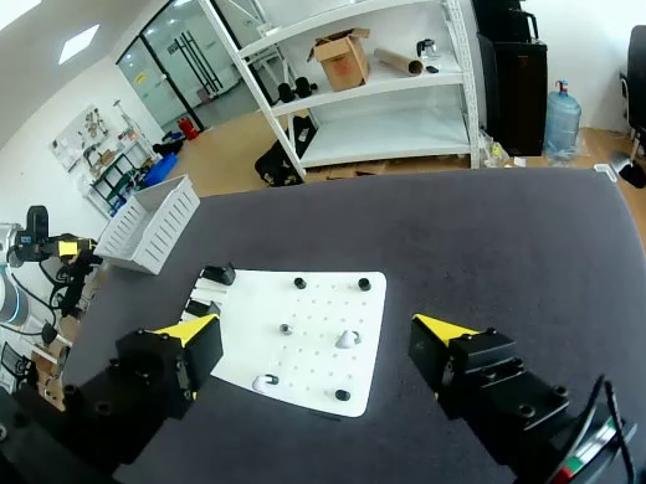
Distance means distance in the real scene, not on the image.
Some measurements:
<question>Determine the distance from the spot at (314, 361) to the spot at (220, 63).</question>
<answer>About 393cm apart.</answer>
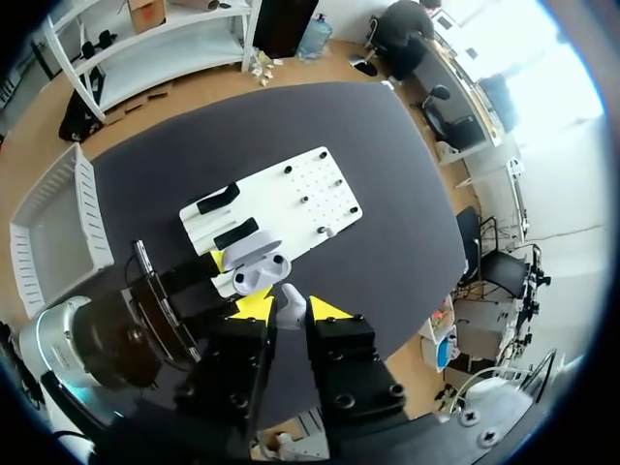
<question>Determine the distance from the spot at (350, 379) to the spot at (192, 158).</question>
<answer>About 37cm apart.</answer>
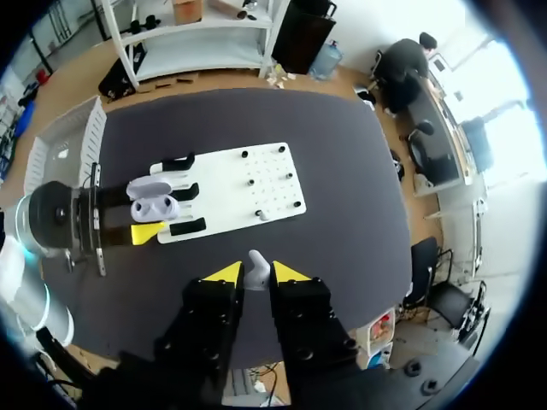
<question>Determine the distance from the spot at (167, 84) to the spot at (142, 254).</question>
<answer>About 147cm apart.</answer>
